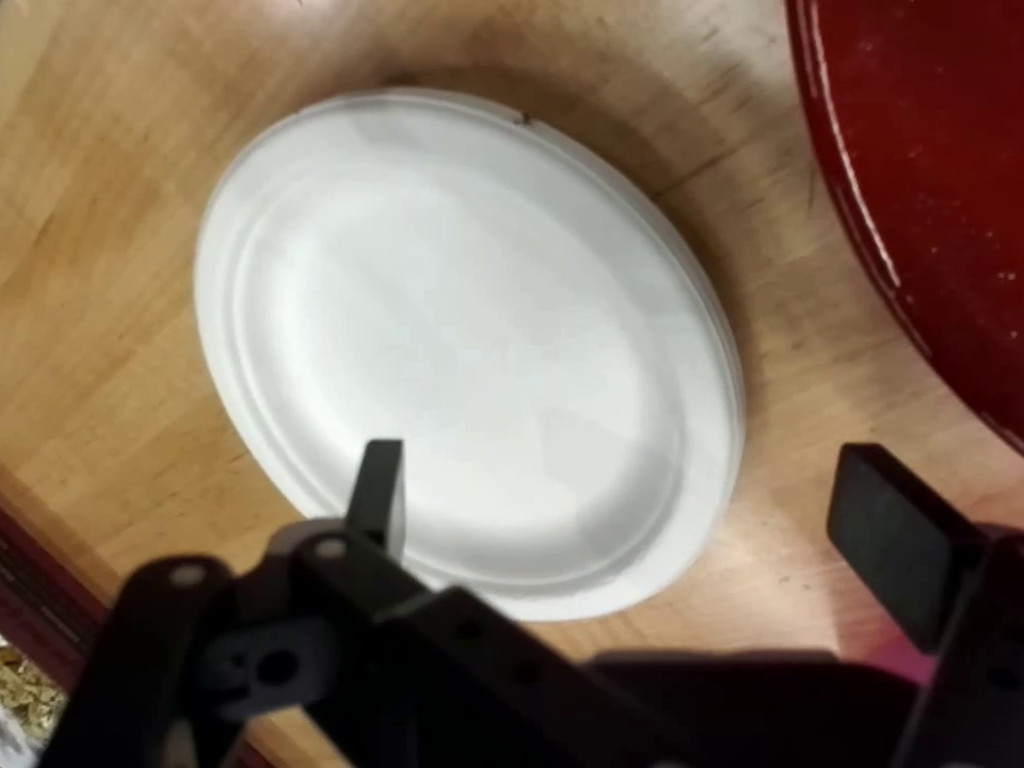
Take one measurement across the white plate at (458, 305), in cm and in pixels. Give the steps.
Real size ≈ 14.4 cm
Edges: (210, 202), (731, 487)
Size in the image = √((731 - 210)² + (487 - 202)²) = 594 px
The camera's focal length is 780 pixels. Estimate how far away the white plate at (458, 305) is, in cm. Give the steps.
Depth = focal length · real size / size in the image = 780 · 14.4 / 594 = 18.9 cm
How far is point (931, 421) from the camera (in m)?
0.17
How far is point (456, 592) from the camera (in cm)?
9.6
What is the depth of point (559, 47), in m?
0.16
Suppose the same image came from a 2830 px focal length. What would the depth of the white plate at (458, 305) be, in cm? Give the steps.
Depth = focal length · real size / size in the image = 2830 · 14.4 / 594 = 68.6 cm
